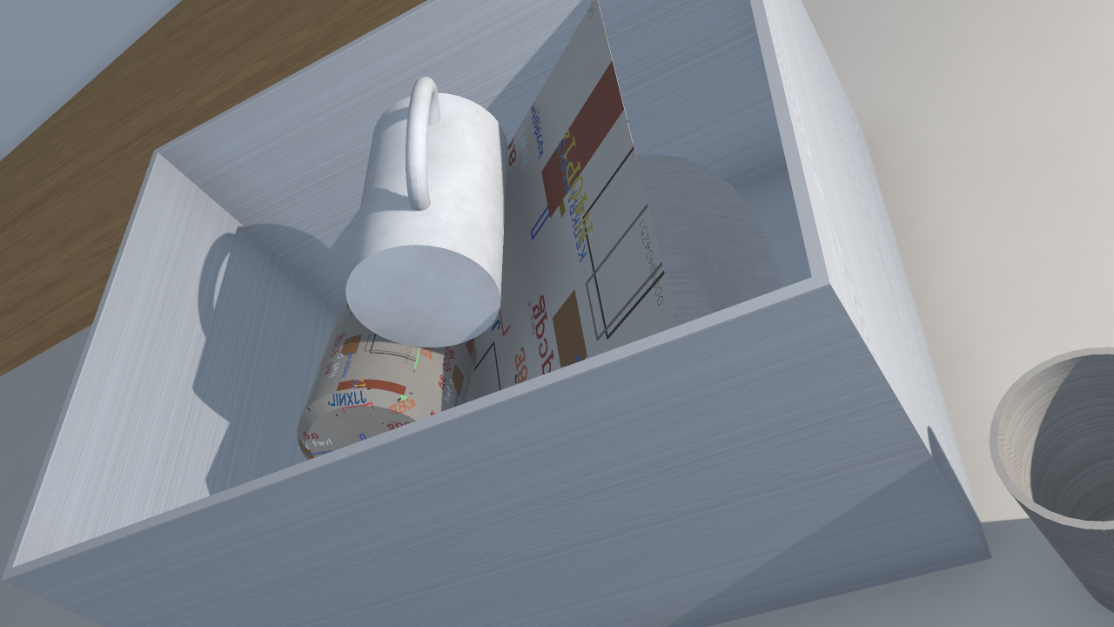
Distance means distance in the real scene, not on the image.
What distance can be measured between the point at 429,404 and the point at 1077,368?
293 mm

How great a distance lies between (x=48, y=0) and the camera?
3.551 m

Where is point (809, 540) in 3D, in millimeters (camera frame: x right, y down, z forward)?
(112, 100, 466)

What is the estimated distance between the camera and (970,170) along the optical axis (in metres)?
0.611

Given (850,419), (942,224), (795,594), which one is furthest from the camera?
(942,224)

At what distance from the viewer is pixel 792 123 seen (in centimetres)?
38.7

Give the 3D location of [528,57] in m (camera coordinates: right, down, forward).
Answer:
(-0.017, -0.152, 0.623)

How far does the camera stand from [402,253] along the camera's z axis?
49.6cm

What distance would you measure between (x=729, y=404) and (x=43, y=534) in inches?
13.53

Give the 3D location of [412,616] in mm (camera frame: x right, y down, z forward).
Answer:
(-72, 151, 523)

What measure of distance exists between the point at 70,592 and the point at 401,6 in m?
2.467

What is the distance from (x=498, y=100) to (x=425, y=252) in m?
0.185

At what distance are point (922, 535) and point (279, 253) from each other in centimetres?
47.9

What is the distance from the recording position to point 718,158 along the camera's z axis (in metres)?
0.685

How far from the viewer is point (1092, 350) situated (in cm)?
39.0

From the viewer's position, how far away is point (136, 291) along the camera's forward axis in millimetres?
618

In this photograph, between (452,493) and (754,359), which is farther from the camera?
(452,493)

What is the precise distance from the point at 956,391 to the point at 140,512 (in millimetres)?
434

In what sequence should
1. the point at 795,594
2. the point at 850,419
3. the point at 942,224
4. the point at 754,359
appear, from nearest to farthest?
the point at 754,359 < the point at 850,419 < the point at 795,594 < the point at 942,224

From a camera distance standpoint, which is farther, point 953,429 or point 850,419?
point 953,429

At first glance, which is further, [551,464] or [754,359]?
[551,464]

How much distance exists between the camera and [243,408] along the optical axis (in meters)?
0.665

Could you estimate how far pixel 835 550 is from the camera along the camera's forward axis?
0.474 meters
